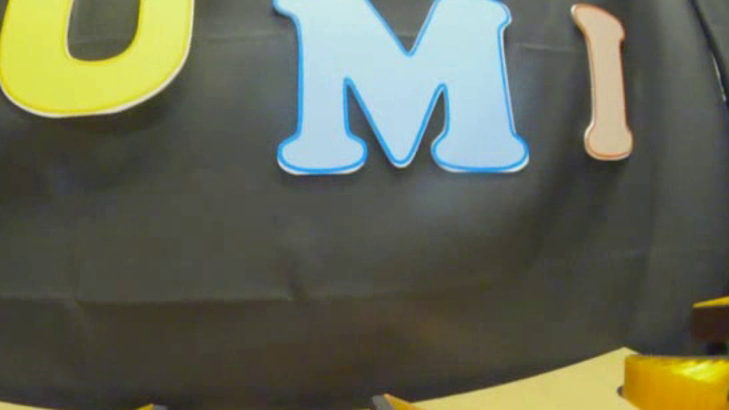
Question: What's the range from the camera to the point at column 584, row 302 in centimetres? A rough figure will do.
Answer: The point at column 584, row 302 is at a depth of 70 cm.

Question: What's the range from the camera to the point at column 304, row 145 in centimetres? A rough figure will do.
Answer: The estimated depth of the point at column 304, row 145 from the camera is 57 cm.

Question: How much distance lies between the point at column 584, row 302 and the point at column 185, row 273, point to point in centimetres? A rough figure will do.
Answer: A straight line from the point at column 584, row 302 to the point at column 185, row 273 would be 68 cm long.

Question: which is deeper the point at column 463, row 53 or the point at column 185, row 273
Answer: Comparing the point at column 463, row 53 with the point at column 185, row 273, the object at greater depth is the point at column 463, row 53.

Question: camera to the point at column 411, row 53 distance pls
Give it in centimetres. A rough figure will do.
Answer: Relative to the camera, the point at column 411, row 53 sits at a depth of 62 cm.

